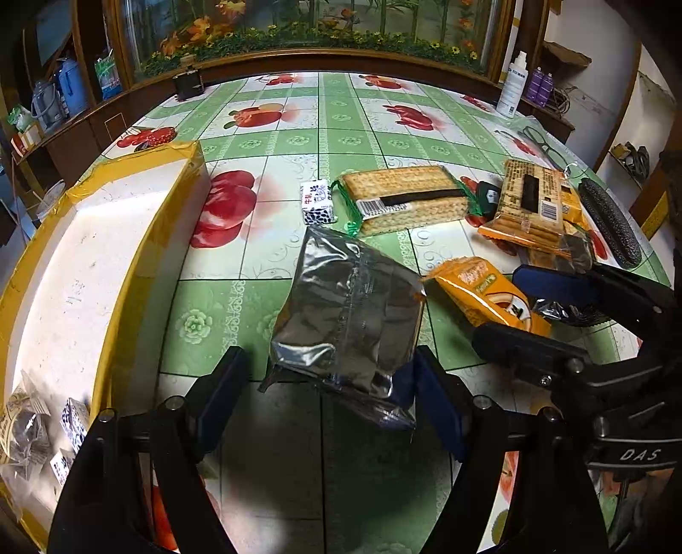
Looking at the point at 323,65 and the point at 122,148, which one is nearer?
the point at 122,148

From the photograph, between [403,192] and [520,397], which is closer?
[520,397]

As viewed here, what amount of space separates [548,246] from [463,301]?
87mm

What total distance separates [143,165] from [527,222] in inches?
11.66

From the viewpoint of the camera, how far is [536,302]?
0.122 m

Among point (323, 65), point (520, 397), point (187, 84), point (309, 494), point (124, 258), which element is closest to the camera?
point (309, 494)

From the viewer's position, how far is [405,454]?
97mm

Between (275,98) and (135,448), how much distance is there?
0.428m

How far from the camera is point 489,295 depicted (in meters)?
0.118

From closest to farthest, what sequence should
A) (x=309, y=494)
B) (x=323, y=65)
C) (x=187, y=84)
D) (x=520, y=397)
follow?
(x=309, y=494) → (x=520, y=397) → (x=187, y=84) → (x=323, y=65)

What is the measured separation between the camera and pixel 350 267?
0.391ft

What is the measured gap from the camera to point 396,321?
0.109 meters

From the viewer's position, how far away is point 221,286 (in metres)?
0.143

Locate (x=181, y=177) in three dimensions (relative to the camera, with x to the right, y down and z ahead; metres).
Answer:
(-0.090, -0.062, 0.135)

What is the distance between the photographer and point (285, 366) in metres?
0.096

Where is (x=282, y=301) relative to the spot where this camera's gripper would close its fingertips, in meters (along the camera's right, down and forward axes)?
(-0.024, -0.023, 0.009)

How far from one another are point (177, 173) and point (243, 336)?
0.146 metres

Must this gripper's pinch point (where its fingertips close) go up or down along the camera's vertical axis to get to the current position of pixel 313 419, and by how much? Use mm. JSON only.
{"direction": "down", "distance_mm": 28}

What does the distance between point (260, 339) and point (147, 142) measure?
1.062 ft

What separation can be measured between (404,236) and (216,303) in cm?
12.5

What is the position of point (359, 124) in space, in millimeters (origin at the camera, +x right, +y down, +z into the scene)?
(37, -181, 268)

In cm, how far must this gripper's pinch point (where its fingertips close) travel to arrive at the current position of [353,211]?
8.5

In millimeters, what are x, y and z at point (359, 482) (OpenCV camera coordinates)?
(14, 89, 90)

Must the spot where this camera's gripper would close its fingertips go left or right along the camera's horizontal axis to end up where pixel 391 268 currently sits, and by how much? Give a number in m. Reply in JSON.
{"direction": "right", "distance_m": 0.030}

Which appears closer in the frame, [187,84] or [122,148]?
[122,148]

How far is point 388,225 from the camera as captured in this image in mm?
162

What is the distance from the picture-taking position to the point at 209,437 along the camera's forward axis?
68mm
